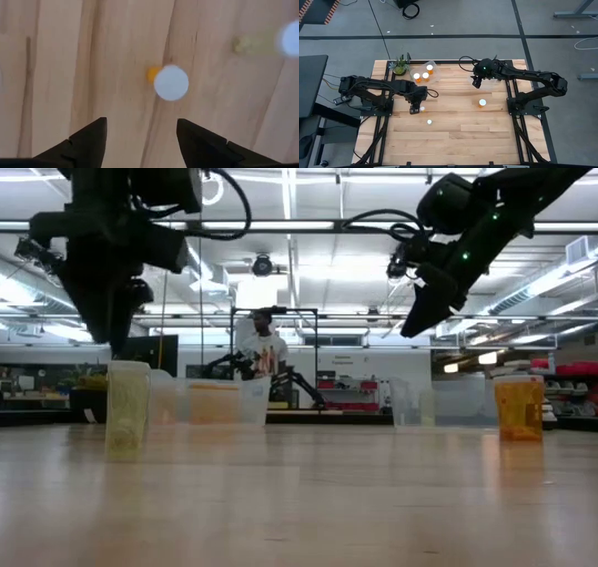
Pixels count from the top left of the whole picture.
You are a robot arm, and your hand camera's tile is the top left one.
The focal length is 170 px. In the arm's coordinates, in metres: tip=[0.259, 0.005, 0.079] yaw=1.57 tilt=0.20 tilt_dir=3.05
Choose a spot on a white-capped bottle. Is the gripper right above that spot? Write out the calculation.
White-capped bottle: pixel (170, 83)
Where the gripper would land: (137, 102)
Gap right in the image ≈ 0.022 m
Gap up in the image ≈ 0.027 m
Image right, in the arm's axes = (cos(yaw), sin(yaw)) = (cos(1.57), sin(1.57)) = (0.001, 1.000)
Image up, in the arm's axes = (-sin(yaw), cos(yaw)) = (-1.000, 0.001)
Move = gap right × image right + gap up × image up = 0.022 × (0.001, 1.000) + 0.027 × (-1.000, 0.001) = (-0.027, 0.022) m
Goal = tip + move = (0.259, 0.005) + (-0.027, 0.022) = (0.232, 0.027) m
Distance to move = √((-0.027)² + 0.022²) = 0.035 m
Lined up (within 0.02 m)? 0.035 ≥ 0.02, so no
